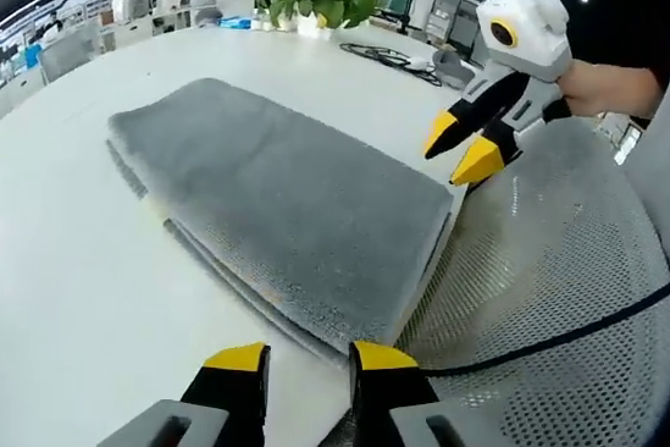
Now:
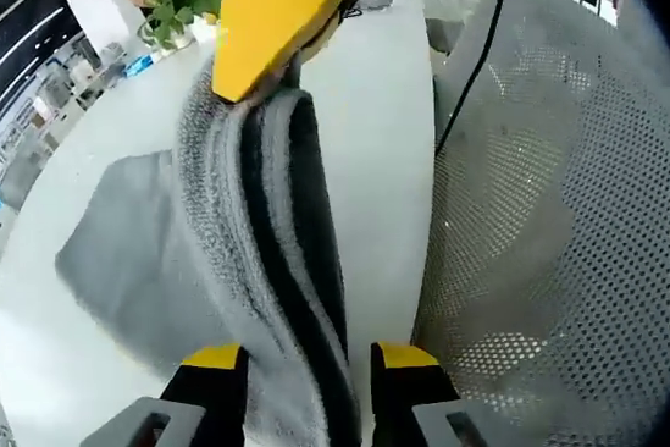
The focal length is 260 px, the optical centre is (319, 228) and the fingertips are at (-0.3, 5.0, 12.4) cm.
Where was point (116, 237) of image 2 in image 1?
[194, 130]
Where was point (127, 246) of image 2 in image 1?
[206, 141]
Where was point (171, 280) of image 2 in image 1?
[249, 183]
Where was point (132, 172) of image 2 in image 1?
[232, 97]
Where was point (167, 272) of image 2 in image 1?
[247, 177]
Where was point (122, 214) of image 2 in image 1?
[209, 117]
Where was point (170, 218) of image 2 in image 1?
[267, 144]
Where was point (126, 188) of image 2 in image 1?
[221, 103]
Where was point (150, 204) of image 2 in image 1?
[248, 126]
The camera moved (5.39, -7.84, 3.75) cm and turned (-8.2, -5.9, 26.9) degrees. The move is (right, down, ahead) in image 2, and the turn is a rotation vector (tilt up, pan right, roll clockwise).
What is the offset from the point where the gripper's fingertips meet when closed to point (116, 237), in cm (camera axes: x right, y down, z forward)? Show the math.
Same point in image 1: (194, 130)
Lens distortion: too large to triangulate
Depth by eye ≈ 19.5 cm
Right of the camera ≈ -19.7 cm
Down from the camera ≈ 0.9 cm
From the fingertips = (right, down, depth) − fingertips = (-19.7, 0.9, 19.5) − (-0.3, 5.0, 12.4) = (-19.4, -4.1, 7.1) cm
Between the fingers? no
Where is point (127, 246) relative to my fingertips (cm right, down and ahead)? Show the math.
Same point in image 1: (206, 141)
Lens distortion: too large to triangulate
Depth by eye ≈ 18.7 cm
Right of the camera ≈ -17.3 cm
Down from the camera ≈ 1.6 cm
From the fingertips = (right, down, depth) − fingertips = (-17.3, 1.6, 18.7) − (-0.3, 5.0, 12.4) = (-17.0, -3.4, 6.3) cm
Between the fingers? no
